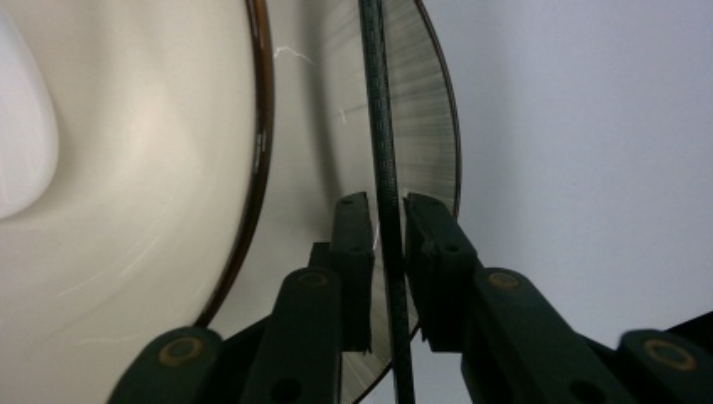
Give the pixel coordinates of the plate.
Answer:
(429,110)

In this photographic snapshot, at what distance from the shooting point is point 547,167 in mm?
144

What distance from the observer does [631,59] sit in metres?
0.139

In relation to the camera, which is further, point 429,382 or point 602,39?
point 429,382

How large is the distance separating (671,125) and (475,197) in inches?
3.67

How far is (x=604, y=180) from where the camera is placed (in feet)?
0.500

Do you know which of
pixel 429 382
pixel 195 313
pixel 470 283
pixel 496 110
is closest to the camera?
pixel 470 283

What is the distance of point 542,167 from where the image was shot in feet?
0.470

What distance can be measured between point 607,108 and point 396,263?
0.381 feet

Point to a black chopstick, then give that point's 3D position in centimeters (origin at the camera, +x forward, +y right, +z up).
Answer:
[382, 152], at (8.8, 0.6, 1.2)

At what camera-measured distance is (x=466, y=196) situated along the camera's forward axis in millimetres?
139

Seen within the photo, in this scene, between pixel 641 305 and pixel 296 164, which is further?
pixel 641 305

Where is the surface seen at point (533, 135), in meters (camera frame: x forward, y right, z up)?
(0.138, 0.068, 0.025)

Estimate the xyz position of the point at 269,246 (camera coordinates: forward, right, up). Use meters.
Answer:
(0.122, -0.029, -0.015)

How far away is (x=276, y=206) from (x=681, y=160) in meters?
0.174

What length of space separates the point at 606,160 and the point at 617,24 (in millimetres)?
51

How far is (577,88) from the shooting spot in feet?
0.451

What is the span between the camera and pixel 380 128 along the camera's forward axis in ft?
0.284

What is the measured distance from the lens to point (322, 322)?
5.7 centimetres
